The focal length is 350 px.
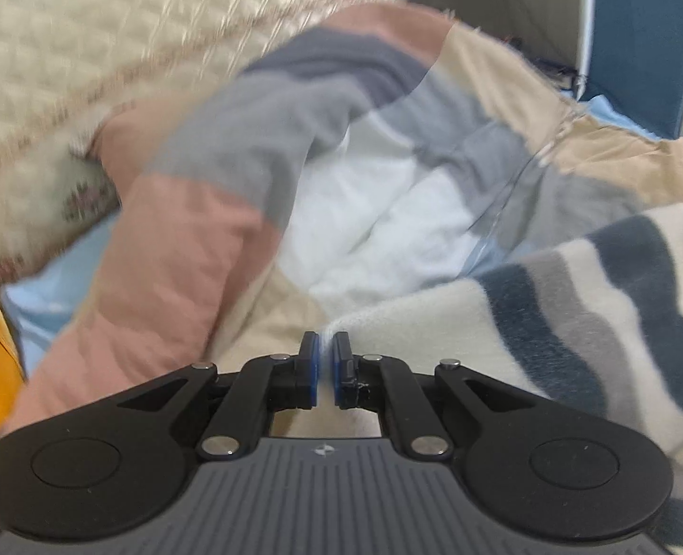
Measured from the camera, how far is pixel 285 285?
233mm

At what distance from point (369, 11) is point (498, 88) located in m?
0.212

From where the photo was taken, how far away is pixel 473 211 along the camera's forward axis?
298mm

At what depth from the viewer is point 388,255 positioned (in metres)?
0.241

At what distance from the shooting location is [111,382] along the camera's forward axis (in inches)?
6.87

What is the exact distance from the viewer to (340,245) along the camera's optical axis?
248 mm

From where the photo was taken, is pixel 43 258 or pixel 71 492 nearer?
pixel 71 492

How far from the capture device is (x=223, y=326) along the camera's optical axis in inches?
8.50

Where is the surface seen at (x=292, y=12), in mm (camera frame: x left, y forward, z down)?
(79, 480, -447)

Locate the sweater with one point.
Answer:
[493, 321]

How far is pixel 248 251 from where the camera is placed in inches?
8.68

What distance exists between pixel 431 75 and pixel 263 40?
0.301m

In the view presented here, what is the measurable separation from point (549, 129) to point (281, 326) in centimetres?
40.1

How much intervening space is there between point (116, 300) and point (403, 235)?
0.668ft

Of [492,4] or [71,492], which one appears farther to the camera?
[492,4]

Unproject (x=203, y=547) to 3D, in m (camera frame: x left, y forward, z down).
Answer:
(0.018, 0.036, 0.038)

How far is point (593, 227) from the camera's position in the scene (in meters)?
0.275

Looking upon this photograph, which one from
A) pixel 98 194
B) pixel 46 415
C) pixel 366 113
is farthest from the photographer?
pixel 98 194
